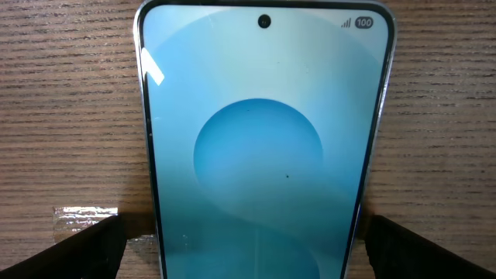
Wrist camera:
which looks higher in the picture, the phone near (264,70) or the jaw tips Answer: The phone near (264,70)
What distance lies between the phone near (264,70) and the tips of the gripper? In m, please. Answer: Roughly 0.059 metres
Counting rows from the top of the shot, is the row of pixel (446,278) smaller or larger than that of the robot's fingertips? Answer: Larger
